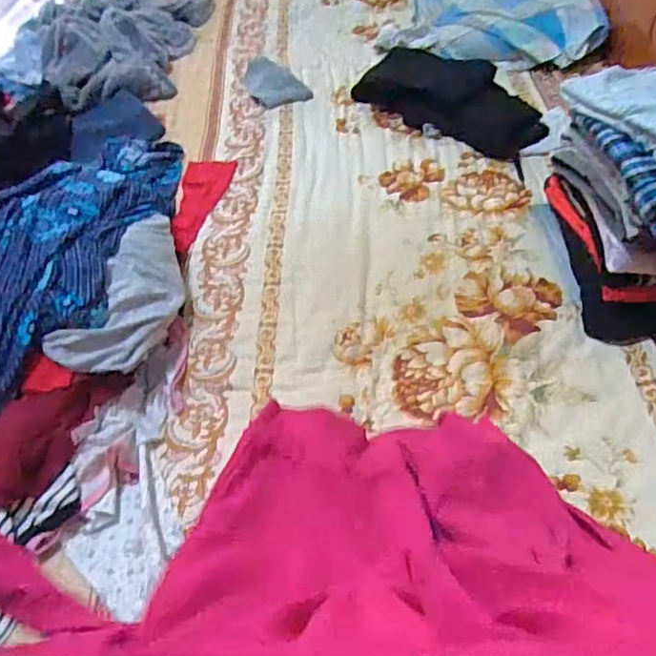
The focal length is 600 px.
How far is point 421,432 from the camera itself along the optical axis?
0.679 meters

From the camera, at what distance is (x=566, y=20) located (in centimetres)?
112.1

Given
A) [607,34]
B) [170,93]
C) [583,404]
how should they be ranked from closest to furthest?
[583,404]
[607,34]
[170,93]

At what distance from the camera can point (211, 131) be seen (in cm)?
111.9

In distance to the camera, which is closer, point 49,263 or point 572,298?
point 49,263

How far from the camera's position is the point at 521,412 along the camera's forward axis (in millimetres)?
713

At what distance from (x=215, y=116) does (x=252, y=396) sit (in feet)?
2.112

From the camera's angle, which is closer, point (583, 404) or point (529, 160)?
point (583, 404)

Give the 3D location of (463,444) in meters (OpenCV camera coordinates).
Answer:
(0.147, 0.127, 0.647)

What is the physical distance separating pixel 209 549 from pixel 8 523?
0.249 meters

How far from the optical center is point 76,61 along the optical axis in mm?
1212

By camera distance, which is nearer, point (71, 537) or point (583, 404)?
point (71, 537)

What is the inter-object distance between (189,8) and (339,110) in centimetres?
62.8

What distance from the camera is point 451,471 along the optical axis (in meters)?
0.618

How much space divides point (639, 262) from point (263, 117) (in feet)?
2.416

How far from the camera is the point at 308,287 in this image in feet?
2.833

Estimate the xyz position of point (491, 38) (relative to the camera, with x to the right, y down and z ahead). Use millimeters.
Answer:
(323, -572, 1174)

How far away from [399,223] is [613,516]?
507 millimetres

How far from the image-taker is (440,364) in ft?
2.535

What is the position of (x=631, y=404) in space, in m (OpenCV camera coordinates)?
(0.357, 0.090, 0.701)

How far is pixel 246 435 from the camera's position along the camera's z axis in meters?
0.692

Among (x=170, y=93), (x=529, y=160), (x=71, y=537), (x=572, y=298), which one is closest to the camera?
(x=71, y=537)

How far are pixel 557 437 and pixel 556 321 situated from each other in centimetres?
17.6
